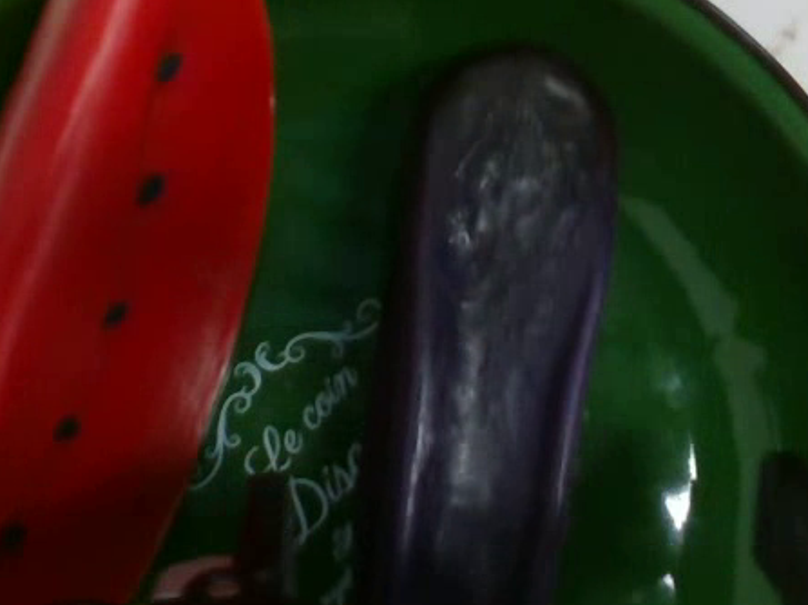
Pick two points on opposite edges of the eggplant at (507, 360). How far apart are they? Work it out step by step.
Real size ≈ 3.6 cm
Edge pixels: (381, 339), (588, 375)
Size in the image = √((588 - 381)² + (375 - 339)²) = 210 px
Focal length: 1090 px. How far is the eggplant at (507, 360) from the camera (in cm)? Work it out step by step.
Depth = focal length × real size / size in the image = 1090 × 3.6 / 210 = 18.7 cm
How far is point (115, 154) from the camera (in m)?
0.140
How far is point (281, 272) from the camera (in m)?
0.204
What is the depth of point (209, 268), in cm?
17.3
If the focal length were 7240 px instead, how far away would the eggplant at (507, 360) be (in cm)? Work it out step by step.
Depth = focal length × real size / size in the image = 7240 × 3.6 / 210 = 124.1 cm
